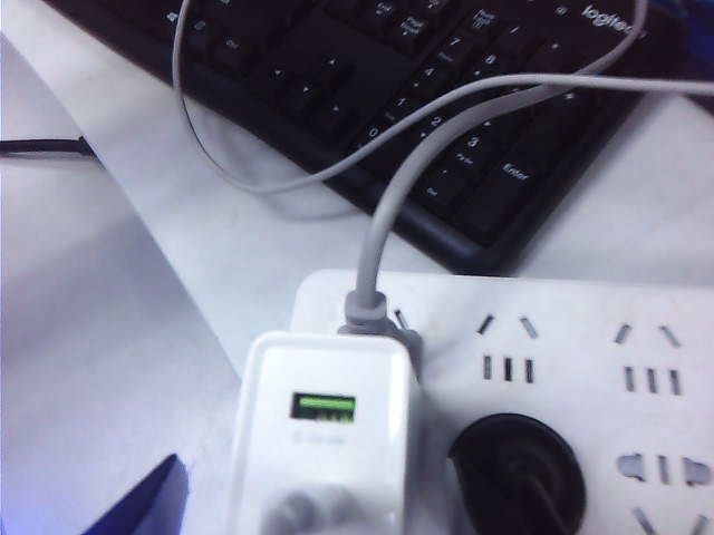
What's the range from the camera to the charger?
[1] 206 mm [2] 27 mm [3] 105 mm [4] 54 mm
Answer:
[3]
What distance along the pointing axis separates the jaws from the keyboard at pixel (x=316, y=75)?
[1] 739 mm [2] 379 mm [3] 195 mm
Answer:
[3]
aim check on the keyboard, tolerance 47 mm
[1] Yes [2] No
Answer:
[1]
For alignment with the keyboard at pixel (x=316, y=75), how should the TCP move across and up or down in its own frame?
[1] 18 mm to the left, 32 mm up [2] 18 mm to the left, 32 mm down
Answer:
[1]
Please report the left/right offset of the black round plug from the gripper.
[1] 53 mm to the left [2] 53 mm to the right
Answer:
[2]
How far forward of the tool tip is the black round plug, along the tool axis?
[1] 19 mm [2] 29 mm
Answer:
[2]
